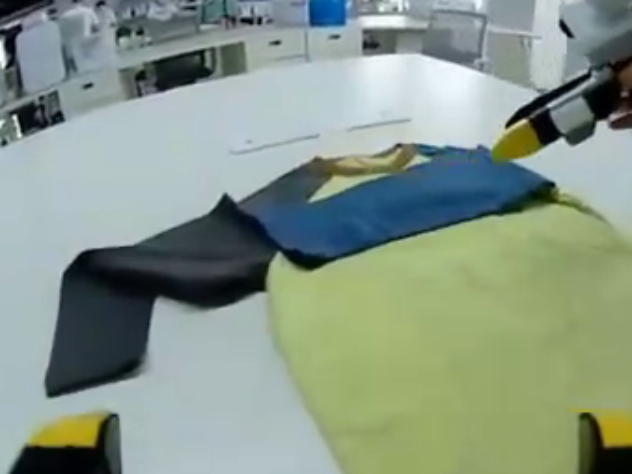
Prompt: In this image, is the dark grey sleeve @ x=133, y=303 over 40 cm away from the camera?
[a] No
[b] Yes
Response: a

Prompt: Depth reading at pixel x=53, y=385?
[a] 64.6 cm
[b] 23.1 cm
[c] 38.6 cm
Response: b

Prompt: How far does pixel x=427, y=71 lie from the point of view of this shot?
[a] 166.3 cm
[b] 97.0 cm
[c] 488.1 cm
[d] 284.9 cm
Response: b

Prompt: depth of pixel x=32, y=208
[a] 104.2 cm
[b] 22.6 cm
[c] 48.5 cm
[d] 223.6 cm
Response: c

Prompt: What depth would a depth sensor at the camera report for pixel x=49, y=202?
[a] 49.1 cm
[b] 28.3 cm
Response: a

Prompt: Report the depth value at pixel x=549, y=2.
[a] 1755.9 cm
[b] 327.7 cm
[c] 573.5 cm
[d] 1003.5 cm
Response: b

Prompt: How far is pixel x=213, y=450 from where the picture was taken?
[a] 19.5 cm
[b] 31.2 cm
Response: a

